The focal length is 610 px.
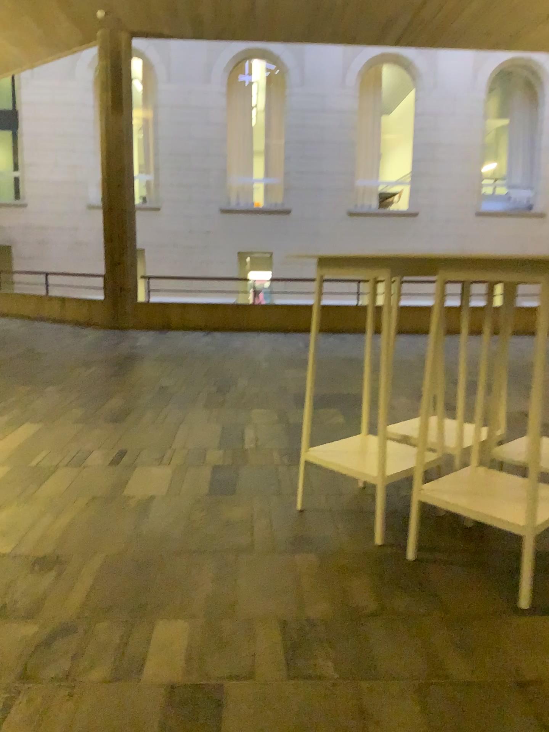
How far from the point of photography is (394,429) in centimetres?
297

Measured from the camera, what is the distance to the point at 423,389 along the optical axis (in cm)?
233

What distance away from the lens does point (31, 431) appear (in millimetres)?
4047

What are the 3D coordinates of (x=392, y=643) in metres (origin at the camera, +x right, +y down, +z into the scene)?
(0.36, 0.87, 1.85)

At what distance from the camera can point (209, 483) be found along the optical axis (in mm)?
3186

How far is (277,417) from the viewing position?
4.48 metres

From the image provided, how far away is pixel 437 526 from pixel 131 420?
2.47 metres

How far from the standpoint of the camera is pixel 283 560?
7.77 ft

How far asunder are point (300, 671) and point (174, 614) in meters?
0.48

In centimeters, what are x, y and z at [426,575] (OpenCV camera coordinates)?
(57, 81, 227)

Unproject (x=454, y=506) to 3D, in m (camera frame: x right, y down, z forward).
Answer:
(0.67, 0.55, 2.24)

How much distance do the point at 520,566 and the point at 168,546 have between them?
1.33m

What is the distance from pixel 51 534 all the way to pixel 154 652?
3.21 ft

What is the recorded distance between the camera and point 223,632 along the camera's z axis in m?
1.89

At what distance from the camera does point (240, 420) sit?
440 cm

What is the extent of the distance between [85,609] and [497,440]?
73.2 inches

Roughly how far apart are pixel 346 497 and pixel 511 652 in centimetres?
126

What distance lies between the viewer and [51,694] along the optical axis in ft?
5.28
